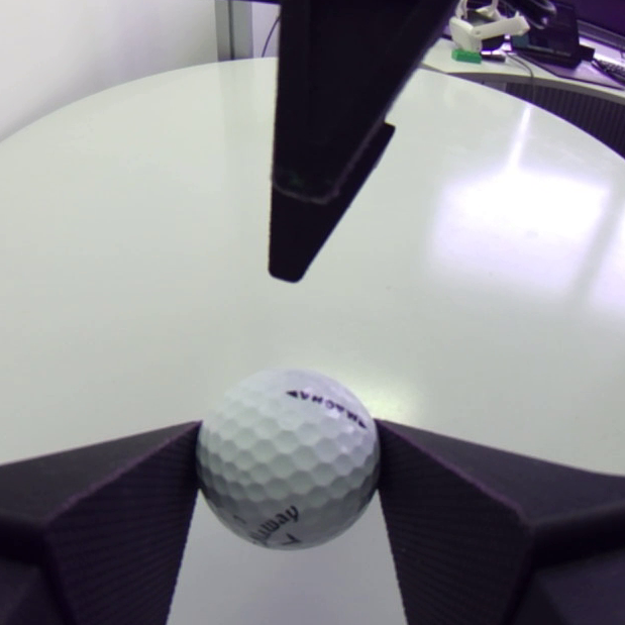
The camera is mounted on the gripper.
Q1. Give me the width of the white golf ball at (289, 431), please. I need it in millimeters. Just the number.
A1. 49

